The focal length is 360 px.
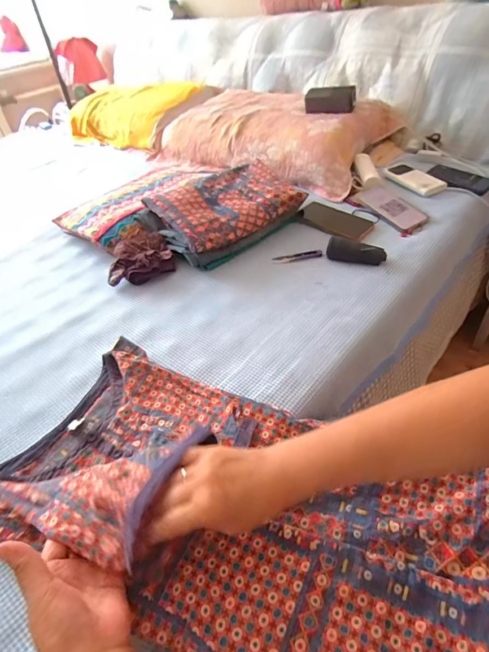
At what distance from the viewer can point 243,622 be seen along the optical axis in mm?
331

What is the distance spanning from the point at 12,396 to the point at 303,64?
1279mm

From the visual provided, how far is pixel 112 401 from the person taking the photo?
1.709ft

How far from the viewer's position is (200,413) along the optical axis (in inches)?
19.26

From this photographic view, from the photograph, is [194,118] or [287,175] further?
[194,118]

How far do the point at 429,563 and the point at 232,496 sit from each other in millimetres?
214

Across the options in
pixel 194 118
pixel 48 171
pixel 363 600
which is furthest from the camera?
pixel 48 171

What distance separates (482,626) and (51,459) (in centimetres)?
47.8

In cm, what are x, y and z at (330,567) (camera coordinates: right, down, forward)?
(8.5, 23.7, 35.8)

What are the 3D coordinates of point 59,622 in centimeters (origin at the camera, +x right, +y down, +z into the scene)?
(-14.3, 22.8, 28.0)

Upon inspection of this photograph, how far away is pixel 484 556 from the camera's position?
13.57 inches

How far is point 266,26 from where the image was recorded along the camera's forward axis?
126.0 centimetres

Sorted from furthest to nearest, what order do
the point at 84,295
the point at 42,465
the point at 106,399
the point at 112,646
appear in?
the point at 84,295, the point at 106,399, the point at 42,465, the point at 112,646

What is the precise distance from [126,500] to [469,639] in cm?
32.3

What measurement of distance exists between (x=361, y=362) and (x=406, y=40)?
37.48 inches

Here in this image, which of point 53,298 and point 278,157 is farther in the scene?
point 278,157

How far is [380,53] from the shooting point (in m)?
1.035

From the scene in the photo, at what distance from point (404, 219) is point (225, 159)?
54.3 centimetres

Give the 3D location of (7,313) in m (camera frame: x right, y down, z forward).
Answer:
(-0.459, -0.025, 0.704)

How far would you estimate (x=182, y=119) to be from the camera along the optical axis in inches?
45.59

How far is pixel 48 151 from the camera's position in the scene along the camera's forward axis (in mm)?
1533

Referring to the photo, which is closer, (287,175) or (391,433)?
(391,433)

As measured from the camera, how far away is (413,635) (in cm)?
32.3
